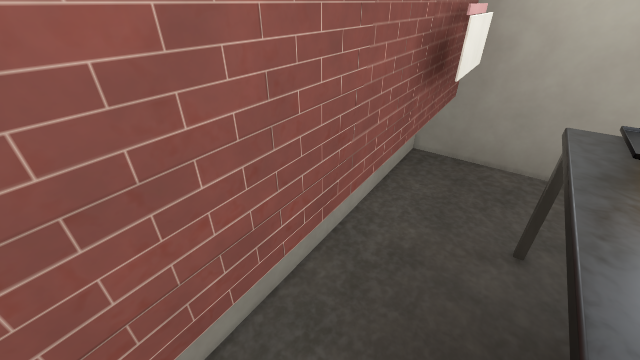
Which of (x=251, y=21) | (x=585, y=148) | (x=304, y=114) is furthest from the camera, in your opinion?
(x=585, y=148)

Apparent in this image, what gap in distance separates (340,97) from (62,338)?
0.788 meters

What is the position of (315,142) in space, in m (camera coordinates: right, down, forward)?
(-0.013, -0.108, 0.820)

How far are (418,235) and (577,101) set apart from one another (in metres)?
1.549

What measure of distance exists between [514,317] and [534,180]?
1.505m

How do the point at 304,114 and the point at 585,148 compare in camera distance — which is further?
the point at 585,148

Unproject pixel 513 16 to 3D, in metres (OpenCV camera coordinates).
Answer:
(1.397, -1.180, 2.056)

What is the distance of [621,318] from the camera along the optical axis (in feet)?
1.722

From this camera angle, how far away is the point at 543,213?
147.5cm

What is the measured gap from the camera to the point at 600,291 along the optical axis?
57.4 cm

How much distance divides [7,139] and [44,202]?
8.4 cm

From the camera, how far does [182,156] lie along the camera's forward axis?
0.490 metres

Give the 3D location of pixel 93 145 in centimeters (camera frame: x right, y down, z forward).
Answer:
(-30.2, -4.6, 37.9)

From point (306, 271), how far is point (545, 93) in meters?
2.187

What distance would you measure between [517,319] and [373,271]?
0.697 meters

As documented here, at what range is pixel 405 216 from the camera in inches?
78.82

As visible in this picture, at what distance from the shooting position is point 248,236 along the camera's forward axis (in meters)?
0.700

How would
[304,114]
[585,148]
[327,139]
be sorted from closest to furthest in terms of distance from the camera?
[304,114] → [327,139] → [585,148]

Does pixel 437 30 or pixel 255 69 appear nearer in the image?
pixel 255 69

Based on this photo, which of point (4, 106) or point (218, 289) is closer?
point (4, 106)

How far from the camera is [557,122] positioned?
7.133 feet

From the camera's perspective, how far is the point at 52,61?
1.059 feet

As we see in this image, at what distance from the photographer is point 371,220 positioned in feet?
6.457
